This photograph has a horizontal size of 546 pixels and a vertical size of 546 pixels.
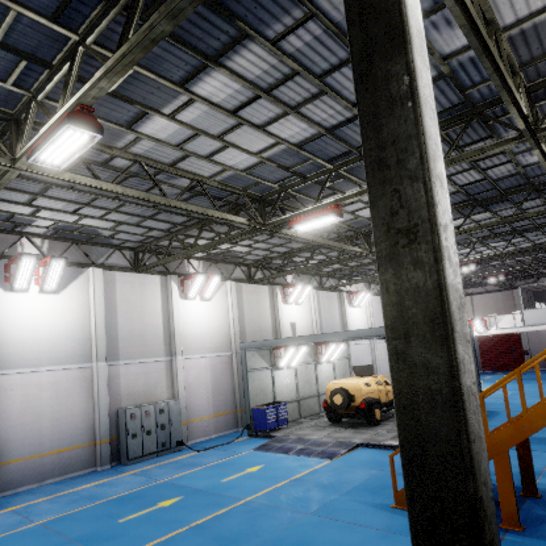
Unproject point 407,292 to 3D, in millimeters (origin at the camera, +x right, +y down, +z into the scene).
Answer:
(881, 140, 2838)

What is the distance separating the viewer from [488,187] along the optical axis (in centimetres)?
1598

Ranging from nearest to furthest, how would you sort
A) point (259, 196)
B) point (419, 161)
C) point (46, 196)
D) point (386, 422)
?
1. point (419, 161)
2. point (46, 196)
3. point (259, 196)
4. point (386, 422)

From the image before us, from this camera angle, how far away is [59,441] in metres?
14.7

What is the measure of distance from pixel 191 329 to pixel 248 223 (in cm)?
888

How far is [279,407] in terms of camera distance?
20.2 m

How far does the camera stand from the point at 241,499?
36.8ft

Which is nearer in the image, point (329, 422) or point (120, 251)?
point (120, 251)

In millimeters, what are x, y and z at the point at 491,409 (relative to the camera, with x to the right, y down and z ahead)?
(11285, 7173, 22050)

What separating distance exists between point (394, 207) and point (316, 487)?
36.2ft

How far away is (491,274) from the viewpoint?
30.7 meters

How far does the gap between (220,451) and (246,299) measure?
9.24 meters

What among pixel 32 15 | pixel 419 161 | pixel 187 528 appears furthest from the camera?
pixel 187 528

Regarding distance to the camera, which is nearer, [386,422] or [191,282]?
[386,422]

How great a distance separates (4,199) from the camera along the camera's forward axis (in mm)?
12400

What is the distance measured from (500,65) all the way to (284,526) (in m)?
9.89

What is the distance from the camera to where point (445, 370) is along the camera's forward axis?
264 centimetres

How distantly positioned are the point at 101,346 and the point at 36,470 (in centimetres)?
491

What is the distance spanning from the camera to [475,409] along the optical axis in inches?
108

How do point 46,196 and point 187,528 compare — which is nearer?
point 187,528

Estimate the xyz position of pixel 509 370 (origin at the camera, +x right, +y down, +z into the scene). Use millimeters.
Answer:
(23528, 9866, 42772)

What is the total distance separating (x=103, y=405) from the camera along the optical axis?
1602 centimetres

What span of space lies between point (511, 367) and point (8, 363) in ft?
145
